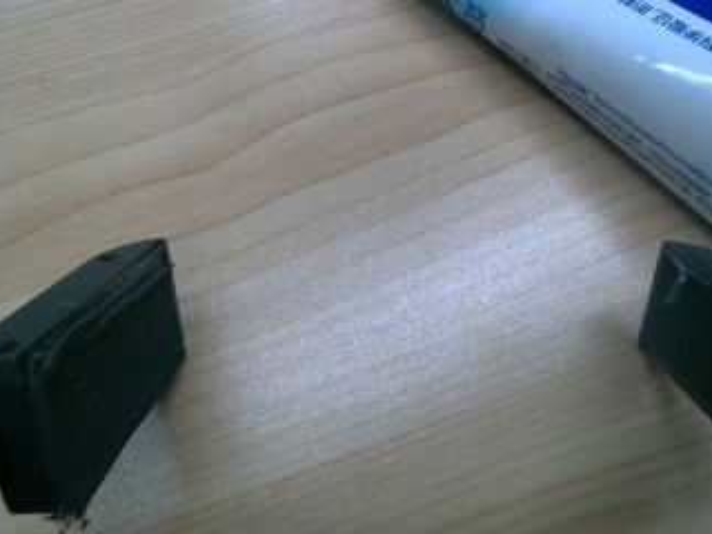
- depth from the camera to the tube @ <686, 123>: 9.3cm
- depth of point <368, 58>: 12.9cm
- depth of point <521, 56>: 11.7cm
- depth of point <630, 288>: 10.2cm
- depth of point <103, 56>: 13.1cm
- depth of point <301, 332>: 10.1cm
